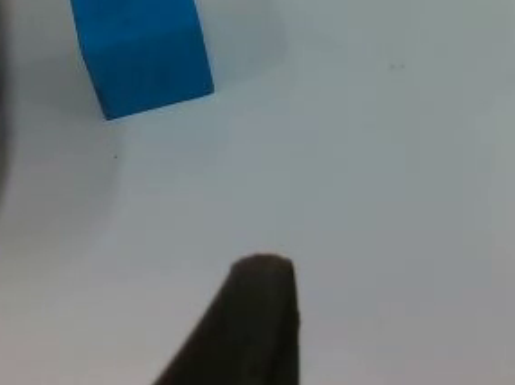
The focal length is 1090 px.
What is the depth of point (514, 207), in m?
0.44
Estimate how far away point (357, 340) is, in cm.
40.5
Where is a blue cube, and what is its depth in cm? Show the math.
Pixel: (134, 8)
Edge pixels: (79, 45), (196, 16)
Span in the image = √((196 - 79)² + (45 - 16)²) = 121 px
True span ≈ 4.8 cm
Depth = focal length · true span / span in the image = 1090 · 4.8 / 121 = 43.2 cm
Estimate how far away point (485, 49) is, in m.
0.49
